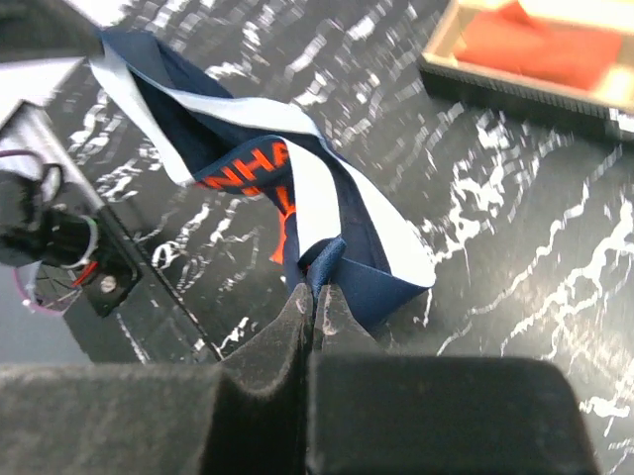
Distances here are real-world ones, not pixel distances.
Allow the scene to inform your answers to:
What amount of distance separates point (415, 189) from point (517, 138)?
9.6cm

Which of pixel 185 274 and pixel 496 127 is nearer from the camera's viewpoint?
pixel 496 127

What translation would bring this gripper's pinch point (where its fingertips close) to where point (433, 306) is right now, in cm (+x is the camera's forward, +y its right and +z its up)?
(20.1, 9.6, -3.8)

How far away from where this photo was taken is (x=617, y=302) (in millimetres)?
296

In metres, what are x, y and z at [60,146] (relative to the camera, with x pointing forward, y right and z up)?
(0.625, -0.361, 0.128)

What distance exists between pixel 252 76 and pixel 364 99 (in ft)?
0.493

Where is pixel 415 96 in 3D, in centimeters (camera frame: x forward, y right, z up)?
(40.9, 9.5, 13.6)

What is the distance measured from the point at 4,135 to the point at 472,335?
74.9cm

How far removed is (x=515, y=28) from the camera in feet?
1.065

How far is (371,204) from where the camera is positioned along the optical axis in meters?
0.200

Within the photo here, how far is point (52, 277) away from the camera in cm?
55.9

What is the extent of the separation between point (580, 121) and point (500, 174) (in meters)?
0.070

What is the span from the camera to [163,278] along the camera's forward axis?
1.576 feet

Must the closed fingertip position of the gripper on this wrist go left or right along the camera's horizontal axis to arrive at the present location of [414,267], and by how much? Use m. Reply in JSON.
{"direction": "right", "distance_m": 0.044}

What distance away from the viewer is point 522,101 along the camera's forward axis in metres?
0.335

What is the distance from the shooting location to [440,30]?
0.362 m

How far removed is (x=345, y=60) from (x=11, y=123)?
0.561m

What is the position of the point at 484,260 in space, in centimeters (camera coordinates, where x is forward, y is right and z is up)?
(34.3, 13.7, -1.9)

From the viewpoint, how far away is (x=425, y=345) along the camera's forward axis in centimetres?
34.5

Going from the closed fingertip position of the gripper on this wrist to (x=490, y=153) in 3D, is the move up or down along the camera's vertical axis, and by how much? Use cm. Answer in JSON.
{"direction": "up", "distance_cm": 9.2}

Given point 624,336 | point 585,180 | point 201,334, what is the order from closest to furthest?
point 624,336 < point 585,180 < point 201,334

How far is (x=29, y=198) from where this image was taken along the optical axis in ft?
1.457

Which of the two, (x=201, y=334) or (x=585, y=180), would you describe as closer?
(x=585, y=180)

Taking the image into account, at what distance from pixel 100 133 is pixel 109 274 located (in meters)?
0.208

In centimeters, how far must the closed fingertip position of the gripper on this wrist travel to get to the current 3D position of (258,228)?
30.3

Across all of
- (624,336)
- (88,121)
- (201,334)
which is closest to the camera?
(624,336)

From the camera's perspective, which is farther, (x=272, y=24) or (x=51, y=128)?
(x=51, y=128)
